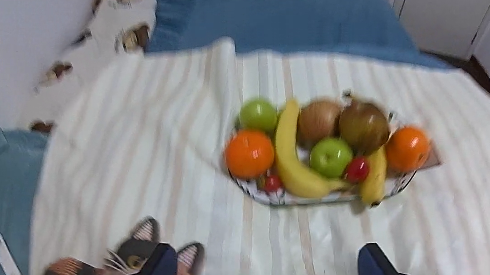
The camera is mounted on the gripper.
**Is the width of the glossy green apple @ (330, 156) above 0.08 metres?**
Nope.

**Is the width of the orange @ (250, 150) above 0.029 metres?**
Yep.

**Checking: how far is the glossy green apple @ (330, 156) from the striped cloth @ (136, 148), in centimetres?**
26.2 centimetres.

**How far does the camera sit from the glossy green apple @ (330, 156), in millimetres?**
325 millimetres.

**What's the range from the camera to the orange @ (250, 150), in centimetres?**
33.6 centimetres.

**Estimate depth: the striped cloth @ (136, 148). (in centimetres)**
35.7 centimetres.

